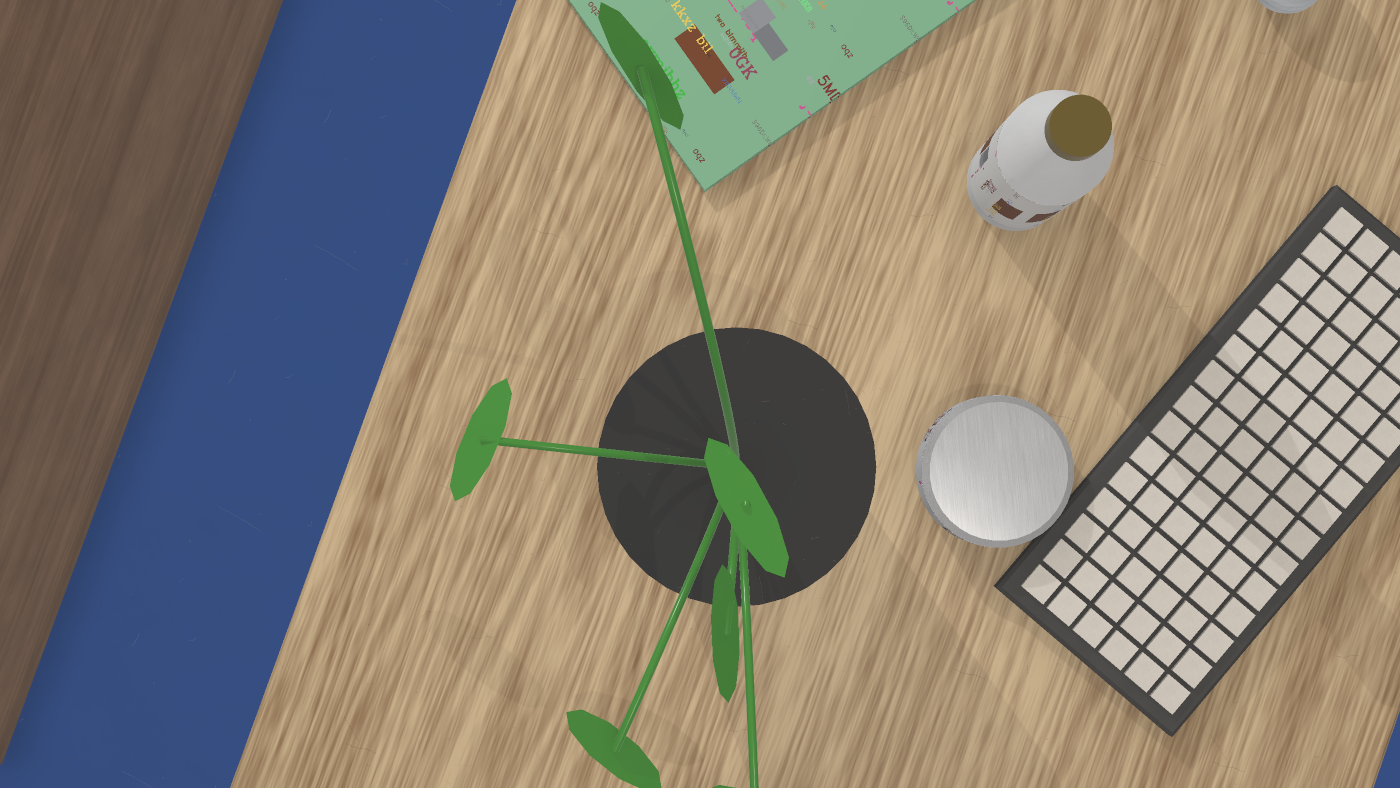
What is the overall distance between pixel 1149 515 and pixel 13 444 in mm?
917

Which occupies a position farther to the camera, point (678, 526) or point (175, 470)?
point (175, 470)

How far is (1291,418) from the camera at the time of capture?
3.431ft

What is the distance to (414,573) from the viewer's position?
1.056 meters

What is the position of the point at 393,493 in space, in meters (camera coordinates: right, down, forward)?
(-0.176, 0.057, 1.058)

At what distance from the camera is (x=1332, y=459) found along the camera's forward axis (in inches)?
41.14

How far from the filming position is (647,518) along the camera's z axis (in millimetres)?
931

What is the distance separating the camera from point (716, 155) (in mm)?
1055

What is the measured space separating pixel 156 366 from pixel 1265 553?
110.1 centimetres

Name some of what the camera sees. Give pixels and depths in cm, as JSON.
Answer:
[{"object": "keyboard", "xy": [1231, 473], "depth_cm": 104.2}]

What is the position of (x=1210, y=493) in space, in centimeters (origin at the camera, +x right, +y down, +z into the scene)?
(28.8, 5.6, 104.1)

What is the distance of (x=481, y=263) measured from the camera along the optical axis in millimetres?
1063

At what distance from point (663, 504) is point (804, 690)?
0.185 metres

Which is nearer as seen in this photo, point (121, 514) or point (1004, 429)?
point (1004, 429)

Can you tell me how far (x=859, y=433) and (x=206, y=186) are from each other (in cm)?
99.2

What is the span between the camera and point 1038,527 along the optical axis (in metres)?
1.023

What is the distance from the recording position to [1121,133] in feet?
3.495

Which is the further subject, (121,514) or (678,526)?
(121,514)
